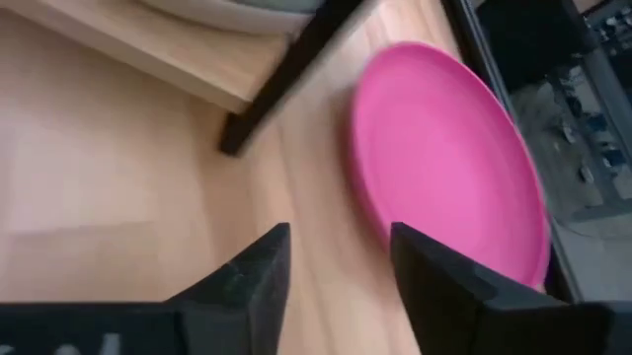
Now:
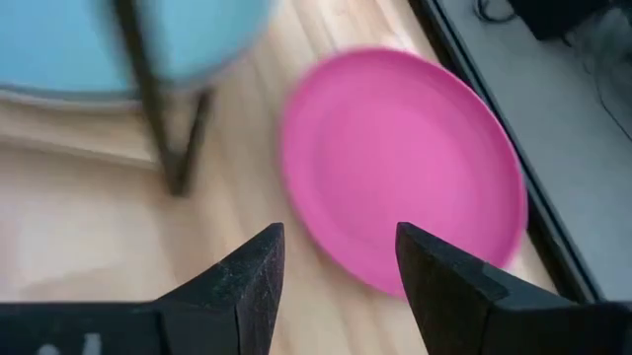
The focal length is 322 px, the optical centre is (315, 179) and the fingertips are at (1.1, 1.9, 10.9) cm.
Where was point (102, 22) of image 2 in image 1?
out of view
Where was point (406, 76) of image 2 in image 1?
[444, 79]
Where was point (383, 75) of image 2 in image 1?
[426, 75]
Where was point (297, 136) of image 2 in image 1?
[357, 119]
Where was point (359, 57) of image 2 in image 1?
[412, 53]
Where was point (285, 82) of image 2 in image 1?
[347, 73]
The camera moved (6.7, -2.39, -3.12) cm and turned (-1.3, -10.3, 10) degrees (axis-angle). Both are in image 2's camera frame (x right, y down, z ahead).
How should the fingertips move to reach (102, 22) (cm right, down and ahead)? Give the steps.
In image 1: out of view, so can't triangulate
Depth ~ 17.3 cm
Right of the camera ~ -11.6 cm
Down from the camera ~ -8.6 cm
From the fingertips = (right, down, depth) - fingertips = (-11.6, -8.6, 17.3) - (1.1, 1.9, 10.9) = (-12.7, -10.5, 6.4) cm
Is that point where the fingertips would close? no
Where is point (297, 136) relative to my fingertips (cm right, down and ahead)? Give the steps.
In image 1: (357, 119)
Lens distortion: small
Corrected for the turn = (357, 119) rotated by (1.3, 10.3, -10) degrees = (406, 97)
Disparity in x = 406 - 297 = 109 px
Pixels from centre = 406 - 315 = 91 px
Depth = (focal length * move right - pixels from centre * move ahead) / disparity = (322 * 6.7 - 91 * (-3.12)) / 109 = (2157.4 - (-283.92)) / 109 = 2441.32 / 109 = 22.4 cm
Right of the camera = (x - centre x) * depth / focal length = (297 - 315) * 22.4 / 322 = -1.3 cm
Down from the camera = (y - centre y) * depth / focal length = (136 - 179) * 22.4 / 322 = -3.0 cm
From the fingertips = (right, down, depth) - fingertips = (-1.3, -3.0, 22.4) - (1.1, 1.9, 10.9) = (-2.4, -4.9, 11.5) cm
Is that point where the fingertips would close? no
